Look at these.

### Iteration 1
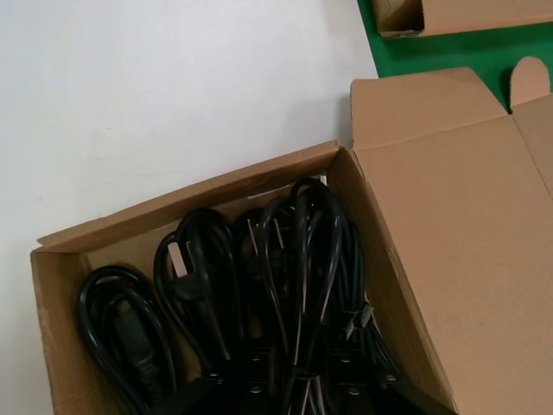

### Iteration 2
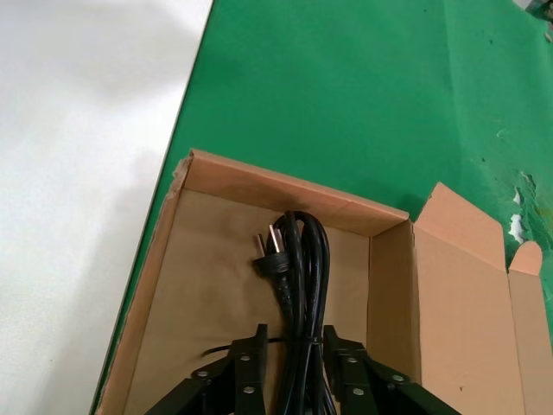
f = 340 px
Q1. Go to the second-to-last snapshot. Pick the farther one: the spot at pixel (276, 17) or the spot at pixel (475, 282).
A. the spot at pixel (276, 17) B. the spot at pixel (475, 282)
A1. A

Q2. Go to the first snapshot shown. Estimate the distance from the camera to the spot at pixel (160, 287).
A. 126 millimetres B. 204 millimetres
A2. B

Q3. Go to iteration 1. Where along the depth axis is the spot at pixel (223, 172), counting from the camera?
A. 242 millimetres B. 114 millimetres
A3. A

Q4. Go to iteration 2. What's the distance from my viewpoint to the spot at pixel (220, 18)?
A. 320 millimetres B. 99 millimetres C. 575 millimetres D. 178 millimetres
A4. A

